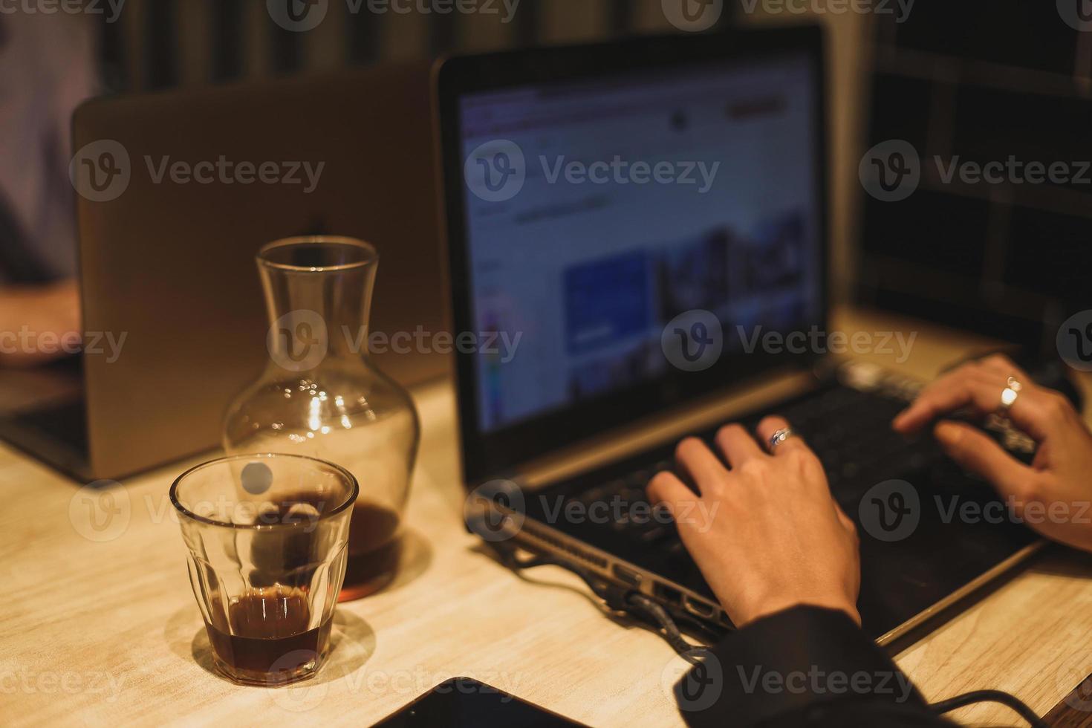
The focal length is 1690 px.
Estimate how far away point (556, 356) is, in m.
0.82
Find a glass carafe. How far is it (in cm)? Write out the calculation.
Pixel: (332, 394)
Edges: (293, 240), (378, 587)
Size in pixels = √((378 − 293)² + (587 − 240)²) = 357 px
Physical size ≈ 15.5 cm
Distance from the camera = focal length × physical size / size in pixels = 1690 × 15.5 / 357 = 73.4 cm
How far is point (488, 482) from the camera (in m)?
0.79
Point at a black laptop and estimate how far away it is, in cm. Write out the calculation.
Pixel: (676, 311)
Edges: (501, 53), (890, 639)
Size in pixels = √((890 − 501)² + (639 − 53)²) = 703 px
Physical size ≈ 34.3 cm
Distance from the camera = focal length × physical size / size in pixels = 1690 × 34.3 / 703 = 82.5 cm
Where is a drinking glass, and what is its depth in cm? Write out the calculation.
Pixel: (267, 560)
Edges: (262, 455), (271, 684)
Size in pixels = √((271 − 262)² + (684 − 455)²) = 229 px
Physical size ≈ 9.0 cm
Distance from the camera = focal length × physical size / size in pixels = 1690 × 9.0 / 229 = 66.4 cm
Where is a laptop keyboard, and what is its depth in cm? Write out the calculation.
Pixel: (822, 429)
Edges: (580, 501), (931, 439)
Size in pixels = √((931 − 580)² + (501 − 439)²) = 356 px
Physical size ≈ 17.7 cm
Distance from the camera = focal length × physical size / size in pixels = 1690 × 17.7 / 356 = 84.0 cm
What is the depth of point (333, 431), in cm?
72.3
